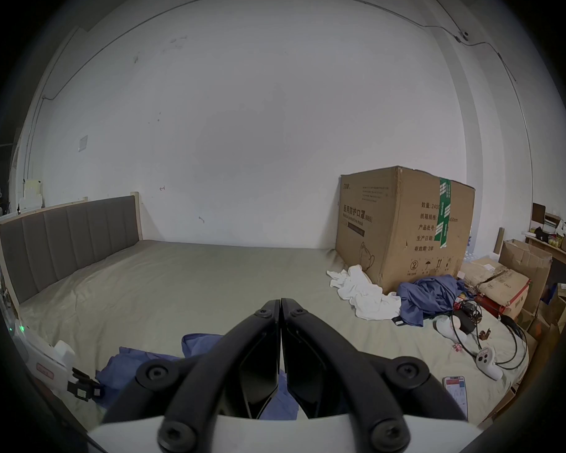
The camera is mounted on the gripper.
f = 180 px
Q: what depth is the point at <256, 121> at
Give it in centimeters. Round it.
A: 100
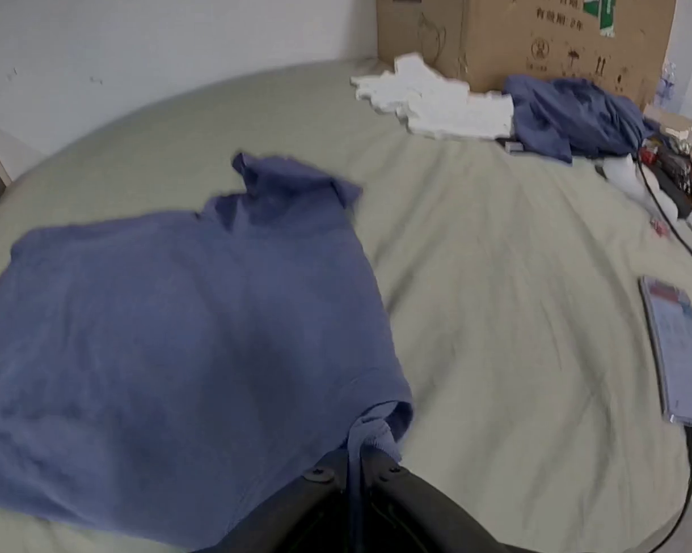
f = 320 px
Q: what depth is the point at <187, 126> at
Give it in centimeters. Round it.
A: 57
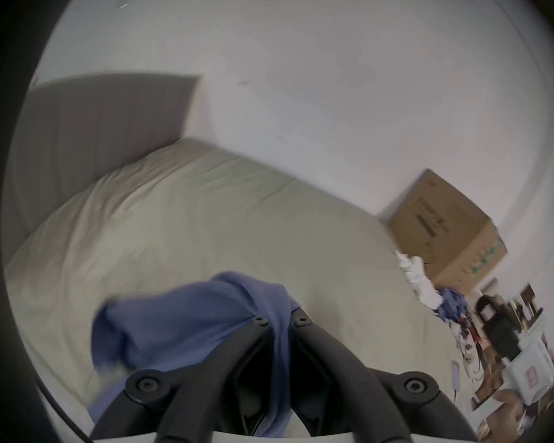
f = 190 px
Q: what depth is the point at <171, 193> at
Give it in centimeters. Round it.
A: 55
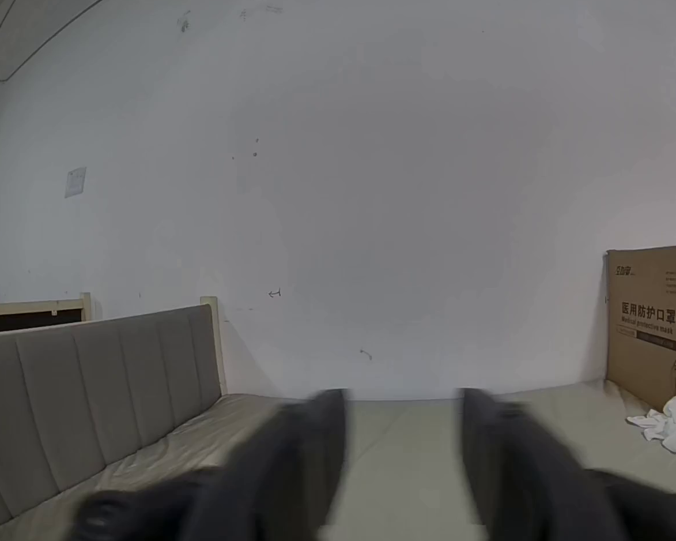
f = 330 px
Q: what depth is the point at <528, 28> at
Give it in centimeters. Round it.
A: 96
